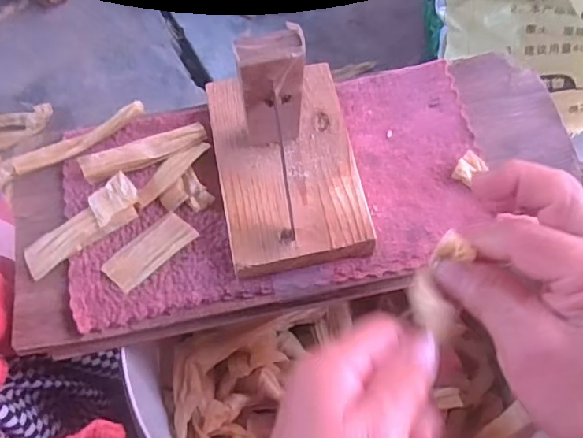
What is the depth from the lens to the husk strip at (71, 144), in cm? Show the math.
Edge pixels: (12, 171), (144, 110)
Physical span parallel to the image plane ~ 10.2 cm
Apparent span = sqrt((144 - 12)**2 + (171 - 110)**2) = 145 px
Focal length ~ 540 px
Depth = focal length * physical span / apparent span = 540 * 10.2 / 145 = 38.0 cm
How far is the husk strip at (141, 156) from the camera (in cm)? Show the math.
Edge pixels: (81, 171), (206, 134)
Physical span parallel to the image plane ~ 9.1 cm
Apparent span = sqrt((206 - 81)**2 + (171 - 134)**2) = 130 px
Depth = focal length * physical span / apparent span = 540 * 9.1 / 130 = 37.8 cm
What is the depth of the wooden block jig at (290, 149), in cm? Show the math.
Edge pixels: (263, 36), (307, 266)
Physical span parallel to the image plane ~ 13.7 cm
Apparent span = sqrt((307 - 263)**2 + (266 - 36)**2) = 234 px
Depth = focal length * physical span / apparent span = 540 * 13.7 / 234 = 31.6 cm
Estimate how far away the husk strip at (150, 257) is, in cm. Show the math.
Edge pixels: (112, 282), (186, 222)
Physical span parallel to the image plane ~ 6.2 cm
Apparent span = sqrt((186 - 112)**2 + (282 - 222)**2) = 95 px
Depth = focal length * physical span / apparent span = 540 * 6.2 / 95 = 35.2 cm
